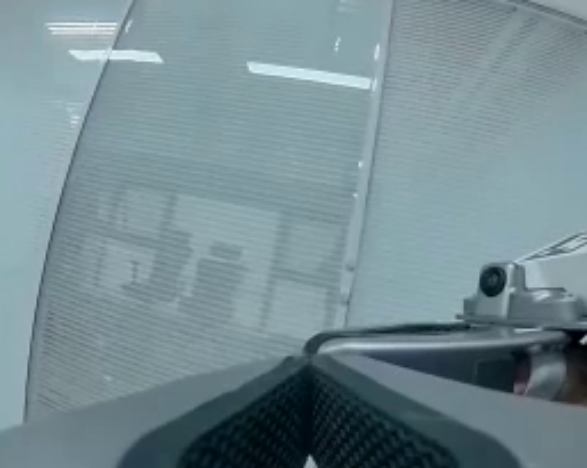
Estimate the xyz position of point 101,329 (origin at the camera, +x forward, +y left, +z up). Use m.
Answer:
(1.174, 0.699, -0.362)

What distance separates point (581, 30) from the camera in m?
1.089

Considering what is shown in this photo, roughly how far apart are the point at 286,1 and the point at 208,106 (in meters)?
0.546

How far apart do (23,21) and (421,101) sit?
2.011 meters

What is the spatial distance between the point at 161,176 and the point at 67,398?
943 mm

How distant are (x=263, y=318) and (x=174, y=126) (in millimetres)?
757

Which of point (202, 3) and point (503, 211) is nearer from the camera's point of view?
point (503, 211)

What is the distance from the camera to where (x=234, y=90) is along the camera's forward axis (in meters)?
1.188

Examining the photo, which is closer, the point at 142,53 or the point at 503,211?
the point at 503,211

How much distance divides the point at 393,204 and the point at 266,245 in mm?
444

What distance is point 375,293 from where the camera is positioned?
109.3cm

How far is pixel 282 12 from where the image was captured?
1198 mm

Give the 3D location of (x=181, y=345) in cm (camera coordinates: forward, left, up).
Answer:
(114.1, 38.0, -38.6)

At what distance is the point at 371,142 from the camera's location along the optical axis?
1.124 metres

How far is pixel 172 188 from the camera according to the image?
3.882 feet

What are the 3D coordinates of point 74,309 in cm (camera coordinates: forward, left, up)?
(118.9, 82.5, -29.9)

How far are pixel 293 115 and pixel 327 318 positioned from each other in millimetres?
701

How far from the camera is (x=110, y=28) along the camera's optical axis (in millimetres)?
1277

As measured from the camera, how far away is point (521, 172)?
1.076 meters

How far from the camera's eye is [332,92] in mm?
1153
